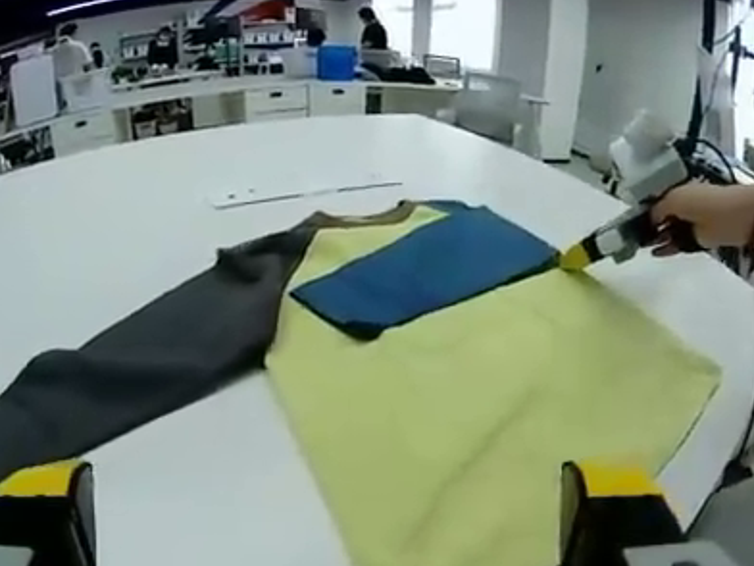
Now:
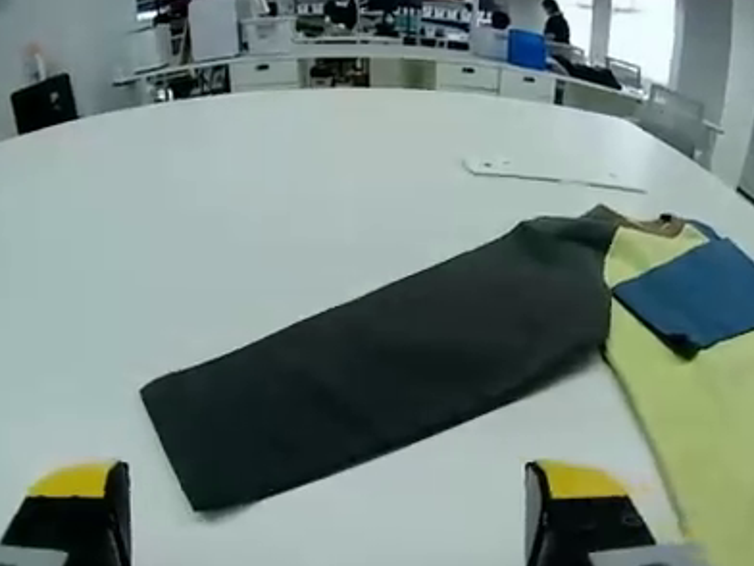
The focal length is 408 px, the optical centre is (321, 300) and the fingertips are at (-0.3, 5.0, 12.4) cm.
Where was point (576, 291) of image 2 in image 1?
[253, 301]
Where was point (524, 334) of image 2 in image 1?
[205, 346]
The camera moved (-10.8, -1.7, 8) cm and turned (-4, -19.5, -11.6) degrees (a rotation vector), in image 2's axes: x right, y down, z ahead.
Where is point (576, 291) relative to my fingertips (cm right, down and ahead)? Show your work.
Same point in image 1: (253, 301)
Lens distortion: too large to triangulate
Depth by eye: about 25.8 cm
Right of the camera: about 18.7 cm
Down from the camera: about -0.7 cm
From the fingertips = (right, down, depth) - fingertips = (18.7, -0.7, 25.8) - (-0.3, 5.0, 12.4) = (19.0, -5.7, 13.4) cm
Between the fingers? no
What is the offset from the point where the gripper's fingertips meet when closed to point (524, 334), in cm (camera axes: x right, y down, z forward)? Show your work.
Same point in image 1: (205, 346)
Lens distortion: too large to triangulate
Depth by eye: about 23.4 cm
Right of the camera: about 12.8 cm
Down from the camera: about 2.1 cm
From the fingertips = (right, down, depth) - fingertips = (12.8, 2.1, 23.4) - (-0.3, 5.0, 12.4) = (13.1, -2.9, 11.0) cm
Between the fingers? no
